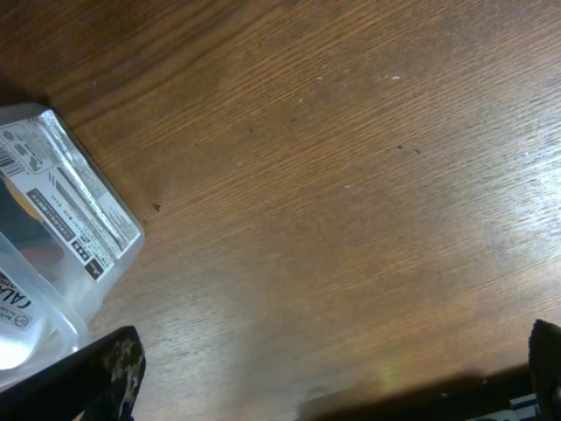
Along the tool axis, the container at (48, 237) sits beyond the tool tip by 9.4 centimetres.
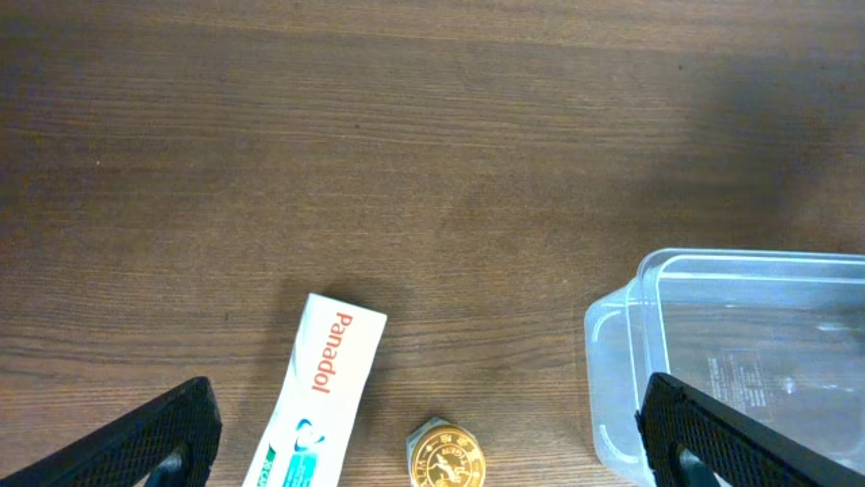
Along the tool axis, the container at (739, 319) sits beyond the tool tip by 19.6 centimetres.
